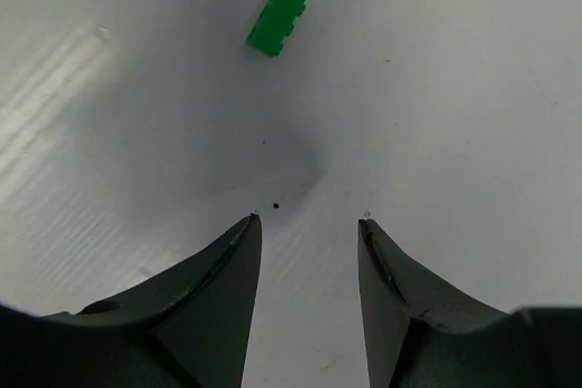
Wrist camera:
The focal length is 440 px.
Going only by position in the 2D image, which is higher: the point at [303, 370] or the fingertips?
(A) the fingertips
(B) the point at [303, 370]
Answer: A
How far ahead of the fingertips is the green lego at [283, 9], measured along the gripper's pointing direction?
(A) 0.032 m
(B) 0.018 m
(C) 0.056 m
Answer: C
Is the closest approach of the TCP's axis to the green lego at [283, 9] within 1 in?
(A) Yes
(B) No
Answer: B
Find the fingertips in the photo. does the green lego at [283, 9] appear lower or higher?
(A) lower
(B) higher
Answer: B
